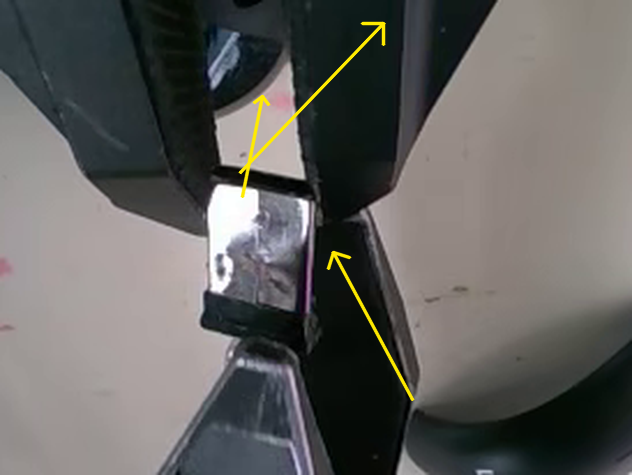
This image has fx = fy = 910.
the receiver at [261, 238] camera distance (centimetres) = 9.3
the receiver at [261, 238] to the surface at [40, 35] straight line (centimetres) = 3.2
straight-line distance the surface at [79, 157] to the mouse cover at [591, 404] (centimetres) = 21.8
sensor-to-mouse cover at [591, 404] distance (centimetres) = 26.5
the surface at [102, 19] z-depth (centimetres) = 6.7
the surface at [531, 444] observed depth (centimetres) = 27.0
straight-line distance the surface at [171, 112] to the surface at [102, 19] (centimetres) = 1.3
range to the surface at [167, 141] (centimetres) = 7.8
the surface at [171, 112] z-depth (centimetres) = 7.9
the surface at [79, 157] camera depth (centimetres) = 8.1
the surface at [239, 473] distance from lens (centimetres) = 9.1
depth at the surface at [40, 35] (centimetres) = 6.9
